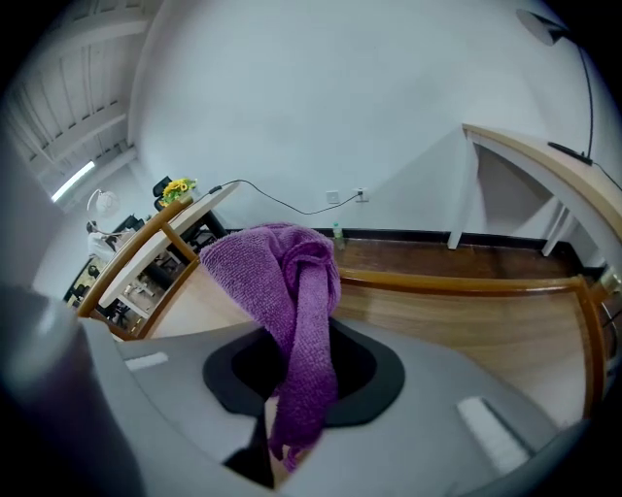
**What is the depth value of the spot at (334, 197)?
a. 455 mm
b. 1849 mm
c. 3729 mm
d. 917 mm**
d. 917 mm

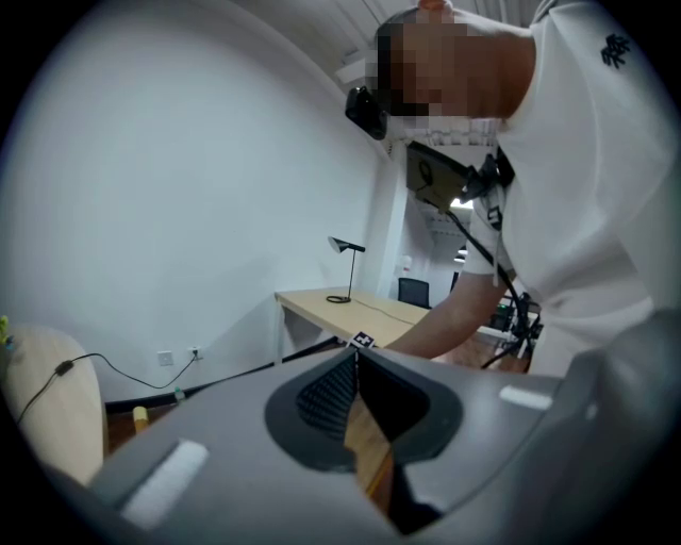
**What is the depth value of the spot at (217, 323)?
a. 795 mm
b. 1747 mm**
a. 795 mm

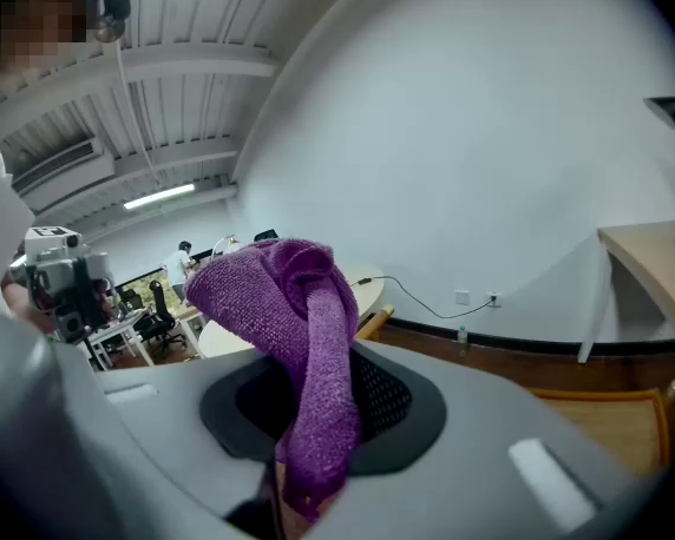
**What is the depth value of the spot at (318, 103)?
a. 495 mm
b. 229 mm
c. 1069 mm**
c. 1069 mm

